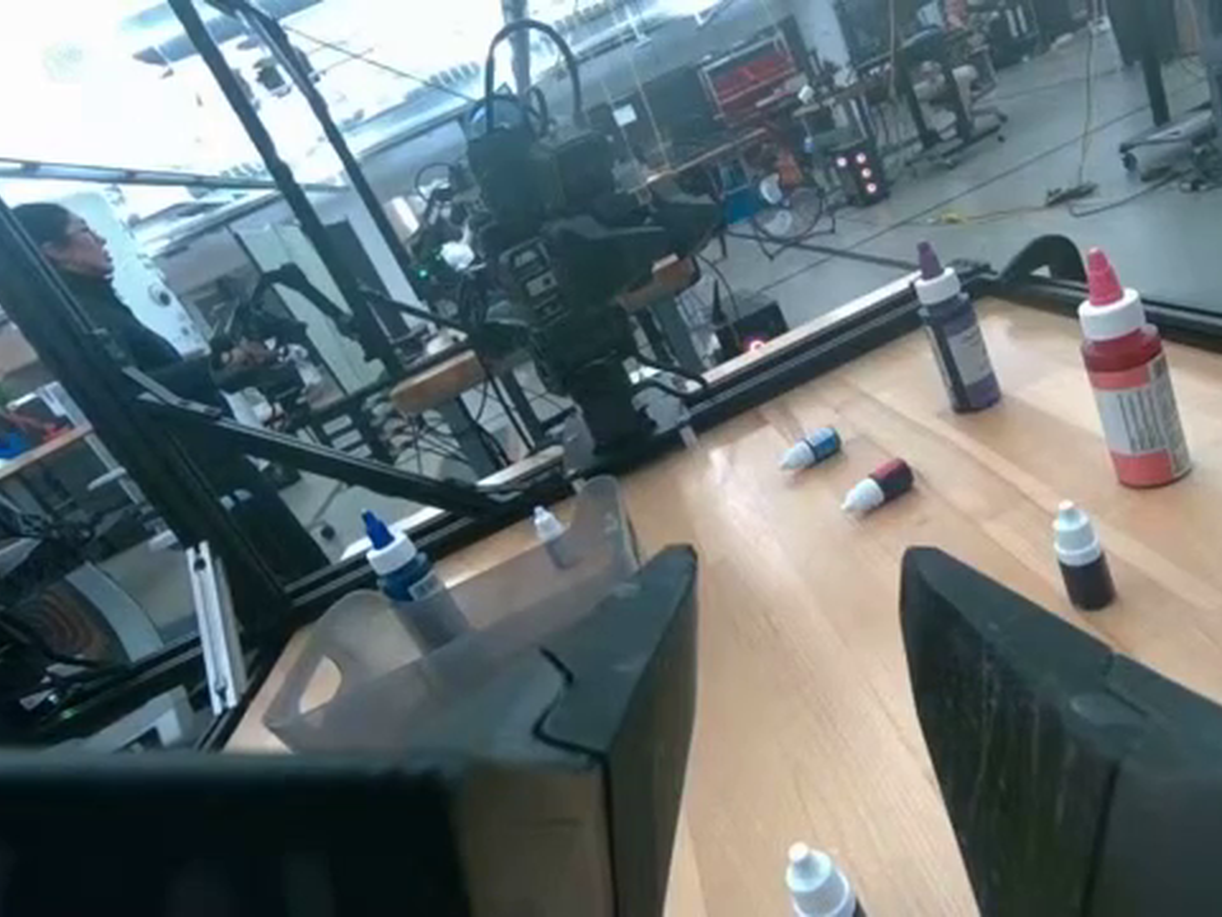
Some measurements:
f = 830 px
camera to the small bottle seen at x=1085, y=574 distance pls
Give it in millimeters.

342

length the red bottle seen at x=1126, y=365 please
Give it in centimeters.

11.8

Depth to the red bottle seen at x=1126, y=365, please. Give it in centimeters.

38.1

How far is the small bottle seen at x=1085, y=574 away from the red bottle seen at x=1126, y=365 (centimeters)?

10.6

